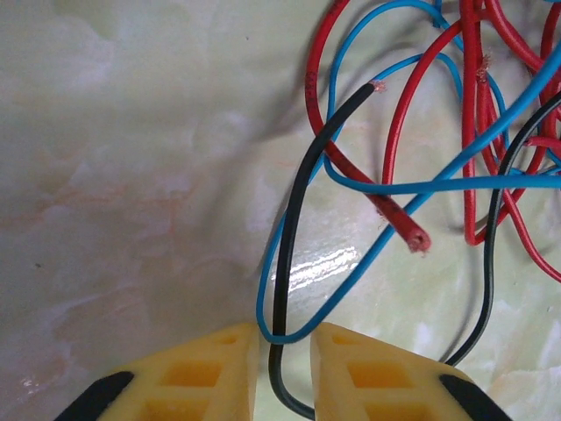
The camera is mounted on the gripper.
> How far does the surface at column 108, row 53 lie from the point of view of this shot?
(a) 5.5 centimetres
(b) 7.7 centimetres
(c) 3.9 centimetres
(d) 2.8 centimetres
(b) 7.7 centimetres
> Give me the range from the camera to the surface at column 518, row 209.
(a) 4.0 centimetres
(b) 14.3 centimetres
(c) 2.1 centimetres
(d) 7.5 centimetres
(b) 14.3 centimetres
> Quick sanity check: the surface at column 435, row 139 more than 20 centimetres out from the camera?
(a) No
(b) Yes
(a) No
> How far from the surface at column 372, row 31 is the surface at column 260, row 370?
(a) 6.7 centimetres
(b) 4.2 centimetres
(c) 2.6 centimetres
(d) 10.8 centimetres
(d) 10.8 centimetres
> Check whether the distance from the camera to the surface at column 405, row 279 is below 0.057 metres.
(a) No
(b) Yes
(a) No
